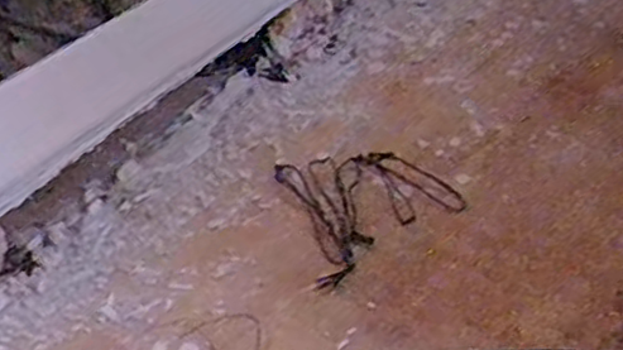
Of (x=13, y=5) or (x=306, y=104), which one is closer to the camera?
(x=306, y=104)

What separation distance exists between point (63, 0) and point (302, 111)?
56.12 inches

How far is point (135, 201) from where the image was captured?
2.216ft

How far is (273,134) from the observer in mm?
748

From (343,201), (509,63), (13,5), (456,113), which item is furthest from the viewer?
(13,5)

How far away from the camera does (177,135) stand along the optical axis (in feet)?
2.439

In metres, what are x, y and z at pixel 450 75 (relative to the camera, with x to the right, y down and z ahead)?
(0.141, -0.102, 0.842)

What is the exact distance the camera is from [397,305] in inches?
23.05

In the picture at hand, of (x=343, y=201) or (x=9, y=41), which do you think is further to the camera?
(x=9, y=41)

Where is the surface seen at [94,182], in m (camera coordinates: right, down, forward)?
(-0.178, 0.006, 0.693)

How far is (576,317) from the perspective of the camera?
1.842 feet

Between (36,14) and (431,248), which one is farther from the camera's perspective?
(36,14)

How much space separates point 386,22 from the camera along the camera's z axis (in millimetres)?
929

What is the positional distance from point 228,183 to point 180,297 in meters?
0.134

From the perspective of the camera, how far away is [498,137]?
76.0 cm

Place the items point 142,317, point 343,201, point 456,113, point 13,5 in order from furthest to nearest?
point 13,5 > point 456,113 > point 343,201 > point 142,317

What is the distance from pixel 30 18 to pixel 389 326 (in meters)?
1.770

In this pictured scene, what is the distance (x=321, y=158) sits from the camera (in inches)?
28.13

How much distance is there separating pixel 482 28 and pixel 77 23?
1421mm

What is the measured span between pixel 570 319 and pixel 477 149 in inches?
8.72

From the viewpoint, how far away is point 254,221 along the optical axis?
657mm

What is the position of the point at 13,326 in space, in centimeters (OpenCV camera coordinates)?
(-20.2, 10.3, 57.3)

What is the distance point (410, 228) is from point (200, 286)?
0.170 metres
